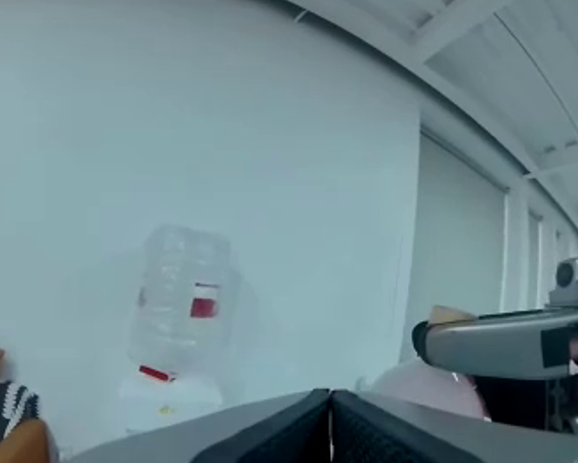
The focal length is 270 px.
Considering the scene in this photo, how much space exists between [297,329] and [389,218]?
0.784 m

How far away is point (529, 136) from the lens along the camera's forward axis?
192.2 centimetres

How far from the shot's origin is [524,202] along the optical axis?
2190mm

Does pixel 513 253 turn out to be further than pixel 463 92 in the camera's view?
Yes

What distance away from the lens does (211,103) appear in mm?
1165

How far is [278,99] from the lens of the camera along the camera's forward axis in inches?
50.65

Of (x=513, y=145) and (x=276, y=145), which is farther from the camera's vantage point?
(x=513, y=145)

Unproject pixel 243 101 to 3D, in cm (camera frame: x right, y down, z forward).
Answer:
(-22.5, -61.2, 121.9)

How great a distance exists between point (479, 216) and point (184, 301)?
2.423m

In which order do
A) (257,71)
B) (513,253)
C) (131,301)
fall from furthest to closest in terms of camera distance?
(513,253) → (257,71) → (131,301)

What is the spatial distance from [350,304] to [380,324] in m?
0.224

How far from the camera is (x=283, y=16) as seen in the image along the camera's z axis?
4.565ft

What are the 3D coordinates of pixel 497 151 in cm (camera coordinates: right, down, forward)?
(190.2, -80.7, 200.9)

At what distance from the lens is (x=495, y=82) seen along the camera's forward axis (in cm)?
155.8

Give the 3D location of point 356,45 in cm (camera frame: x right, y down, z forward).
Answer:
(40.2, -124.0, 155.4)

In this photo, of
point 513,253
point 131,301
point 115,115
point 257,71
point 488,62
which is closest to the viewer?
point 131,301

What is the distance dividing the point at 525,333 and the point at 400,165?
5.219 feet

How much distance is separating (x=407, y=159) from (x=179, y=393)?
1641 mm

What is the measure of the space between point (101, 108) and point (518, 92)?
2681mm

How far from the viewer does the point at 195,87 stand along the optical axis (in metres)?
1.149

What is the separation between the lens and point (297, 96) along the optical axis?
1330mm

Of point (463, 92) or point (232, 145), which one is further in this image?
point (463, 92)

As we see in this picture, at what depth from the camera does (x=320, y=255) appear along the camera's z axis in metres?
1.227
